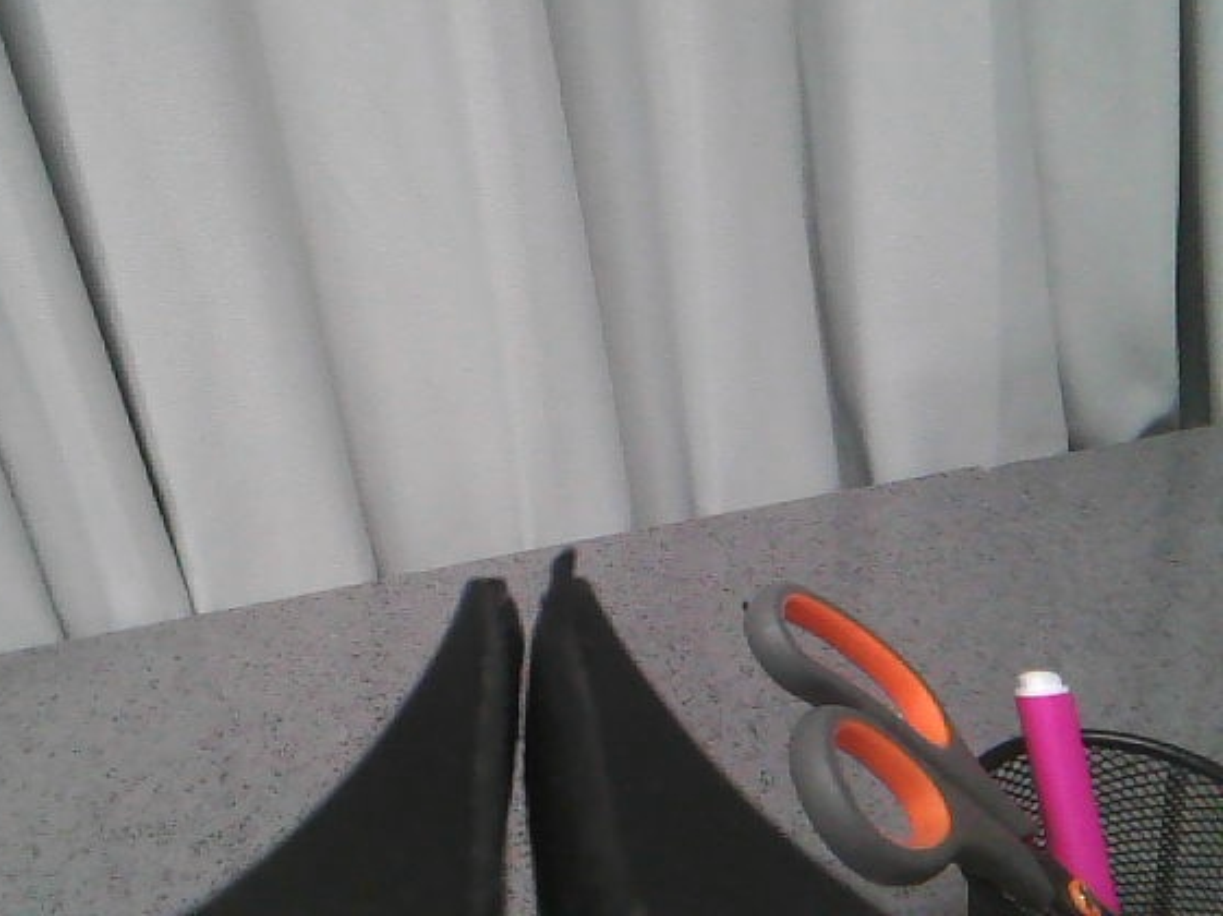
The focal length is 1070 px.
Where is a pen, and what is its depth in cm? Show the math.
Position in the image: (1058, 786)
Edge pixels: (1038, 798), (1093, 787)
Apparent size = √((1093 − 1038)² + (798 − 787)²) = 56 px
Physical size ≈ 1.5 cm
Depth = focal length × physical size / apparent size = 1070 × 1.5 / 56 = 28.7 cm
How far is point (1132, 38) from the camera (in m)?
0.64
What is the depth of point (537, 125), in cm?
55.5
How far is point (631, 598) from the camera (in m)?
0.58
